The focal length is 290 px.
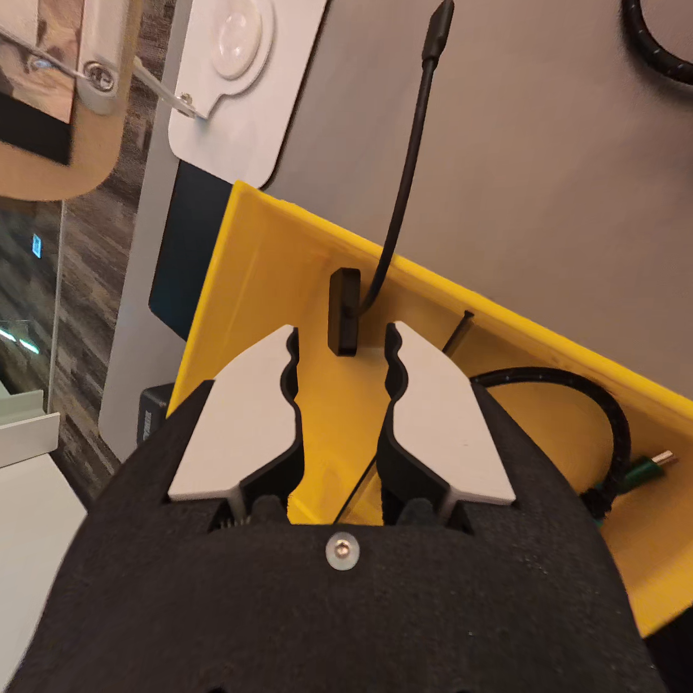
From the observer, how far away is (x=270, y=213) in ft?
0.603

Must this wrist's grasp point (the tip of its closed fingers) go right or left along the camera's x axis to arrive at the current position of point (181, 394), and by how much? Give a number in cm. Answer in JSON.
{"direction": "left", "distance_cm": 11.9}

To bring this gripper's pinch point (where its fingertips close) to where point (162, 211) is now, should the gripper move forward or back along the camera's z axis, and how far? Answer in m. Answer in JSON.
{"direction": "forward", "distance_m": 0.211}

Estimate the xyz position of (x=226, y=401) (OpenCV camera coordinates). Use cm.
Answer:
(-3.5, 1.6, 8.4)

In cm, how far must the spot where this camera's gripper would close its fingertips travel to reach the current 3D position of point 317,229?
5.6

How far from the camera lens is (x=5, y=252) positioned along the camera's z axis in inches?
103.23

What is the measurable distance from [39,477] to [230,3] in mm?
3428

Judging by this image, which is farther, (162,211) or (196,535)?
(162,211)

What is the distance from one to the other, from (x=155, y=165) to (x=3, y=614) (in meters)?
2.824

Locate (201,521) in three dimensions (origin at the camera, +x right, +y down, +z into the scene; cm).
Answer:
(-2.8, 3.4, 5.6)

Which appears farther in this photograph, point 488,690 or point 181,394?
point 181,394

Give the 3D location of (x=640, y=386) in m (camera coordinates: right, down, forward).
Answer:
(0.095, 0.013, 0.094)

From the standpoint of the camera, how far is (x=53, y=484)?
233.9 centimetres

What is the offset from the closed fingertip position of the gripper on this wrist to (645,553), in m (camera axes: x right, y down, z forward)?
(0.153, 0.114, 0.004)

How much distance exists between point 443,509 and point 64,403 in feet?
10.899

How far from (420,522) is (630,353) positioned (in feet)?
0.633

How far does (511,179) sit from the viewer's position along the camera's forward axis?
0.619 feet

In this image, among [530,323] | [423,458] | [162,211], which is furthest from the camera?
[162,211]

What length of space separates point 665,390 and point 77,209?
2.746 meters

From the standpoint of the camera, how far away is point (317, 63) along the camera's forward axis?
241 millimetres

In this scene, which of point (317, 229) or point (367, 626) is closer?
point (367, 626)

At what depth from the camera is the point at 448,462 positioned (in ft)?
0.224

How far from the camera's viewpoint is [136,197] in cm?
157.6

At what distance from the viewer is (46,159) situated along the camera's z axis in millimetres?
162

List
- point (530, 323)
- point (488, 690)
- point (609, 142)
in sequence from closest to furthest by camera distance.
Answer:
point (488, 690) < point (530, 323) < point (609, 142)

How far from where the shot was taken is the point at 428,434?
7.5cm

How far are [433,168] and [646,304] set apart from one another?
157 mm
